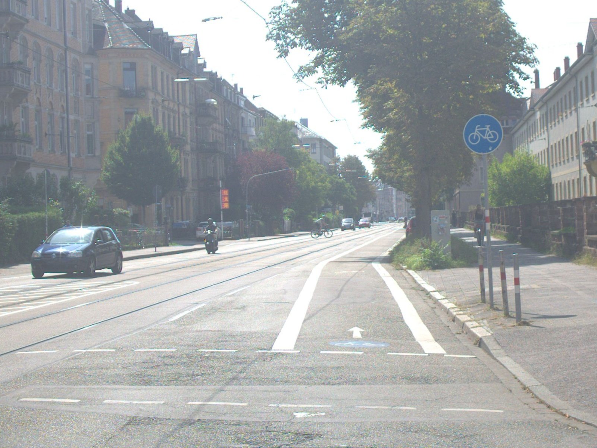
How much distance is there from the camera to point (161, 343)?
1572 cm

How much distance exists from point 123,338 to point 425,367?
4904 mm

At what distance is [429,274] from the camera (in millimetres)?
30069

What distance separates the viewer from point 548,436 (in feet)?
30.1

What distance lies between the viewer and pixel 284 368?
13.1 meters

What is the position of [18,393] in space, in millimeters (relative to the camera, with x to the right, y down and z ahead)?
(-2497, 1496, 11402)

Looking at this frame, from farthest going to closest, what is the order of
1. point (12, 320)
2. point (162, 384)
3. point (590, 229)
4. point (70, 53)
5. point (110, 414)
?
point (70, 53), point (590, 229), point (12, 320), point (162, 384), point (110, 414)

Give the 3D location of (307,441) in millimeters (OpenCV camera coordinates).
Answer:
(62, 1511, 8948)

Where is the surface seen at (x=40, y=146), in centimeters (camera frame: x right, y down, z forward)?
(-1384, -414, 6850)

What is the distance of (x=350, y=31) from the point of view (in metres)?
46.4

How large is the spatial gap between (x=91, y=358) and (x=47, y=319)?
6.32m

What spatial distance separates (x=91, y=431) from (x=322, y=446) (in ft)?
5.83

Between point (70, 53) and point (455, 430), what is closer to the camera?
point (455, 430)

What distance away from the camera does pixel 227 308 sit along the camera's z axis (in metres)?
21.1

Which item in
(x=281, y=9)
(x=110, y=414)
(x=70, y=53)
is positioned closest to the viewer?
(x=110, y=414)

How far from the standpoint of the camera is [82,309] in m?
22.1

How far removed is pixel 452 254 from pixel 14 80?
3890 centimetres

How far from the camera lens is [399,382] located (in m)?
12.1

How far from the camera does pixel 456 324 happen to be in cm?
1831

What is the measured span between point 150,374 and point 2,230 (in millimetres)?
35906

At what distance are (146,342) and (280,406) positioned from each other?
5385mm

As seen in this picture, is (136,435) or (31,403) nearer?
(136,435)

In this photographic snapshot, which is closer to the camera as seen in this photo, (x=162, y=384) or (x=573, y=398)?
(x=573, y=398)
